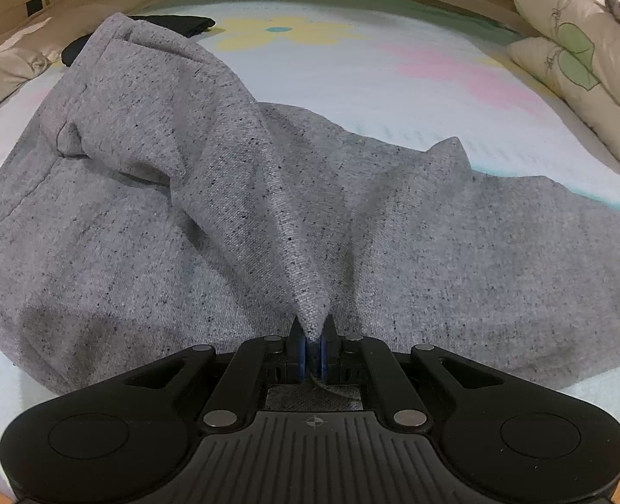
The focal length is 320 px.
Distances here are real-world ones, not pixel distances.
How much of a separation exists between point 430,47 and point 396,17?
250 millimetres

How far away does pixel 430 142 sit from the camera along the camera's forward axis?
30.3cm

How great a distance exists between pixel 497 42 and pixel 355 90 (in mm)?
767

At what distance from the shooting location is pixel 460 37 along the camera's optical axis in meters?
0.657

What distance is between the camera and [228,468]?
0.047 meters

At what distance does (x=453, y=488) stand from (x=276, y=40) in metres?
0.609

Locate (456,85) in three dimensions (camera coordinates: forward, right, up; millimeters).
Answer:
(418, 227, 259)

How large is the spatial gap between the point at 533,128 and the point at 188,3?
0.981m

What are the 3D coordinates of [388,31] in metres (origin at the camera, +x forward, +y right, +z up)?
(0.583, 0.175, 0.492)

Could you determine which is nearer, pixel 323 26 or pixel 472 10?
pixel 323 26

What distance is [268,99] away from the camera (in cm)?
33.5

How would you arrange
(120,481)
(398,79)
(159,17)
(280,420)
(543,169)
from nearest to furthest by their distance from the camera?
(120,481) < (280,420) < (543,169) < (398,79) < (159,17)

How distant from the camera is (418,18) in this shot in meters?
0.720

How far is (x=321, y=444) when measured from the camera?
0.178 feet

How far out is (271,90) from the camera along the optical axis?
351 mm

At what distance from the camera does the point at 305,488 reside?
4.4cm

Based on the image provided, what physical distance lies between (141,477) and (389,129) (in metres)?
0.336

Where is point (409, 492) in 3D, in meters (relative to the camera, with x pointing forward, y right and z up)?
(0.041, 0.017, -0.040)

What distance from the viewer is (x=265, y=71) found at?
0.387m

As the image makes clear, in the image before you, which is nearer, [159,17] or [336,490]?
[336,490]

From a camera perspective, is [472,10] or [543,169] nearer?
[543,169]

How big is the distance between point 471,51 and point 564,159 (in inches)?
17.01

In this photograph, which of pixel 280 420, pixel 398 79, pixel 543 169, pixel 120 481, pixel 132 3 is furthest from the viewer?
pixel 132 3
